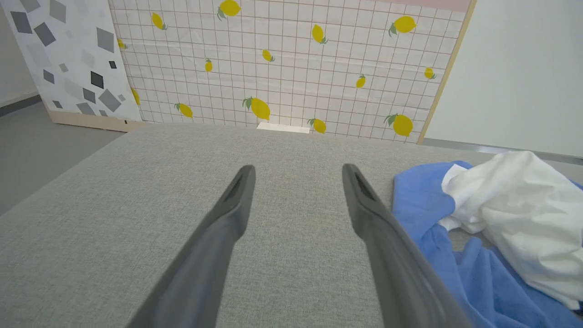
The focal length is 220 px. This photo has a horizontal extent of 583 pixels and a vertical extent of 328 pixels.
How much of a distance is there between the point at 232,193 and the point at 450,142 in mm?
1289

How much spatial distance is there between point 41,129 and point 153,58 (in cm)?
79.0

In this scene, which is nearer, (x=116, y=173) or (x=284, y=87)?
(x=116, y=173)

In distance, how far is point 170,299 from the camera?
0.051 meters

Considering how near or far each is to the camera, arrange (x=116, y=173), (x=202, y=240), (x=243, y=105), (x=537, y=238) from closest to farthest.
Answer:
(x=202, y=240) < (x=537, y=238) < (x=116, y=173) < (x=243, y=105)

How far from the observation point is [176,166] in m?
0.311

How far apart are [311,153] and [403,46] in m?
0.641

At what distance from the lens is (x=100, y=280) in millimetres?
176

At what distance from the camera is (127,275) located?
18.1 cm

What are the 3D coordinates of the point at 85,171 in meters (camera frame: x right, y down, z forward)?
(-0.284, 0.023, 0.300)

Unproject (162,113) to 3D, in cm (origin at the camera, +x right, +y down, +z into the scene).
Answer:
(-57.7, -19.0, 99.9)

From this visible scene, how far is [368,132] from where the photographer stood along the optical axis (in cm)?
92.3

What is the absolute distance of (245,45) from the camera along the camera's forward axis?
80.8 cm

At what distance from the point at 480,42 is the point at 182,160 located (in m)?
1.157

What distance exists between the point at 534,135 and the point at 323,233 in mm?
1403

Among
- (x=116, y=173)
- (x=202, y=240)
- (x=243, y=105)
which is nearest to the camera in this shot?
(x=202, y=240)

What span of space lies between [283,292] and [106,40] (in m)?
1.127

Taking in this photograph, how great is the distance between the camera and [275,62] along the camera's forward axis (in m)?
0.827

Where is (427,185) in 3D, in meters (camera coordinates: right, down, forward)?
(0.163, 0.036, 0.261)

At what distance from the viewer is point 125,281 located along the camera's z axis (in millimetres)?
177

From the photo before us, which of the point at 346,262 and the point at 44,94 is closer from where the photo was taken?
the point at 346,262

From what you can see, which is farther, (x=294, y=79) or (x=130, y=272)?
(x=294, y=79)

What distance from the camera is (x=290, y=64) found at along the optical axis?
0.822m
